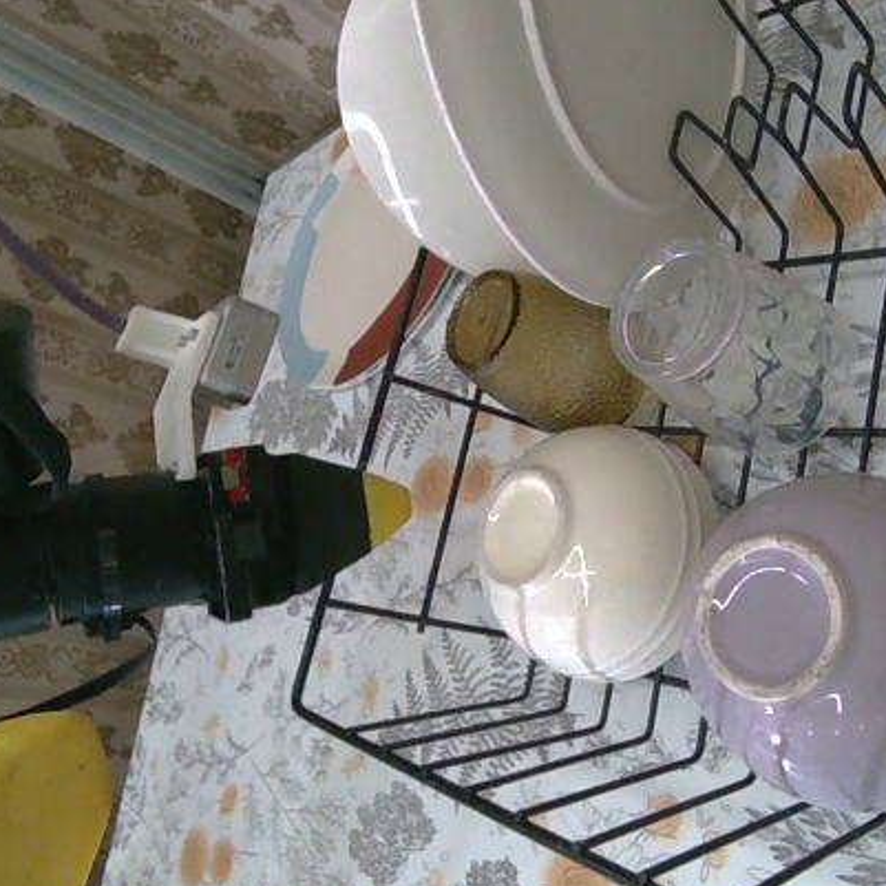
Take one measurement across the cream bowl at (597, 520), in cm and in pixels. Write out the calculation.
Physical size ≈ 10.4 cm
Edge pixels: (561, 670), (623, 428)
Size in pixels = √((623 - 561)² + (670 - 428)²) = 250 px
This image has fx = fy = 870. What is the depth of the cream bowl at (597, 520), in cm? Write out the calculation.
Depth = focal length · physical size / size in pixels = 870 · 10.4 / 250 = 36.2 cm
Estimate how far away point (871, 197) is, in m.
0.39
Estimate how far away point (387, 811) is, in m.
0.49
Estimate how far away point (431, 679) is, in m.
0.50
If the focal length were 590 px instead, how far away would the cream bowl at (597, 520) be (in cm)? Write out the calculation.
Depth = focal length · physical size / size in pixels = 590 · 10.4 / 250 = 24.5 cm
